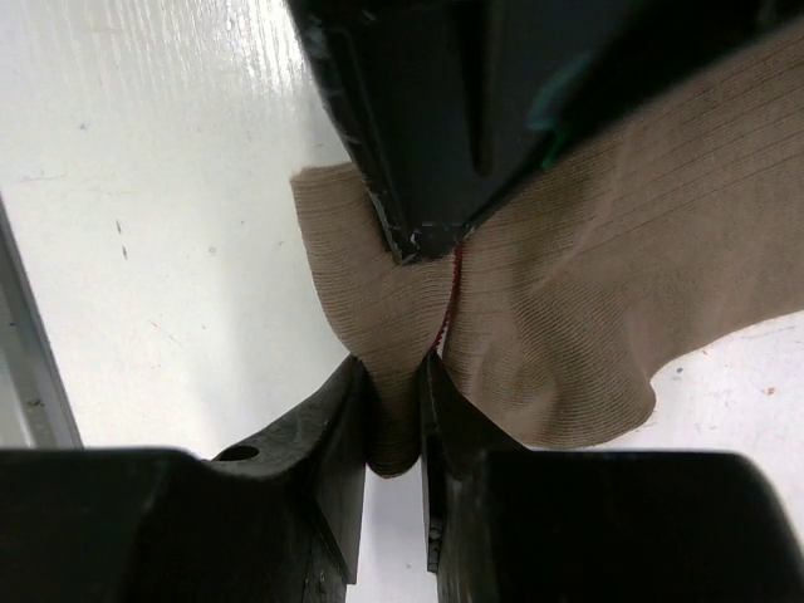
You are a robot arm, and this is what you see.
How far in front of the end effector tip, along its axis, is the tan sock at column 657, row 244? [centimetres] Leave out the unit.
2.1
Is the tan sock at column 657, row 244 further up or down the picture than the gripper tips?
up
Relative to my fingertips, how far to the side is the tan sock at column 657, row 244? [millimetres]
right by 75
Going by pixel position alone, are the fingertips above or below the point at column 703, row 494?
above
